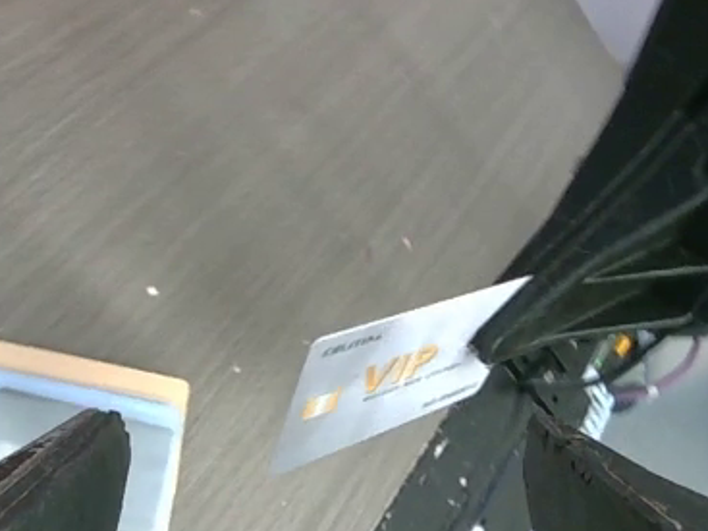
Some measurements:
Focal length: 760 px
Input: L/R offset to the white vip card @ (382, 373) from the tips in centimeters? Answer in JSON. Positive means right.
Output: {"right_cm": 1.5}
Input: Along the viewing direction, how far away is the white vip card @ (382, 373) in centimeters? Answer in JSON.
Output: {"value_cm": 20.4}
